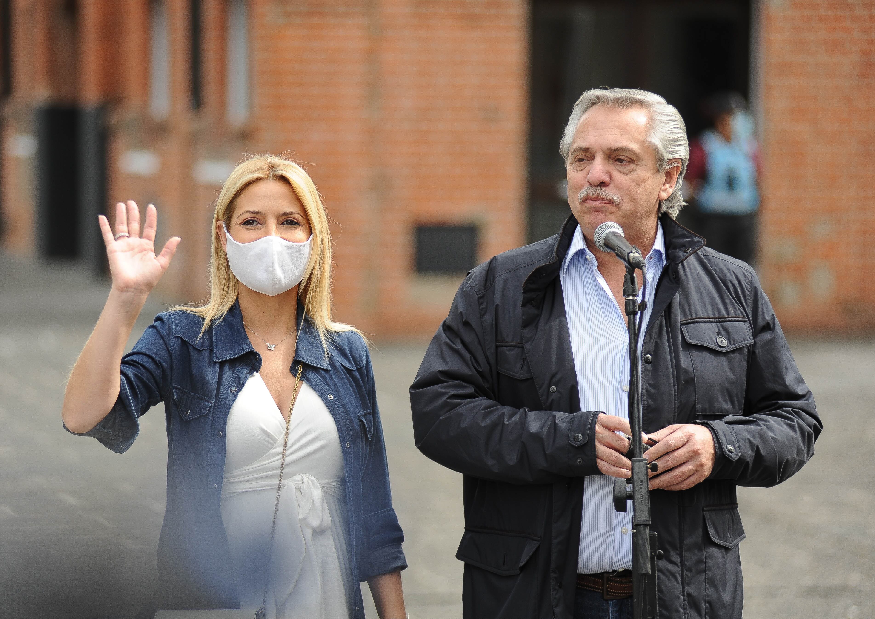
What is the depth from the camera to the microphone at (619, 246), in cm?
583.2
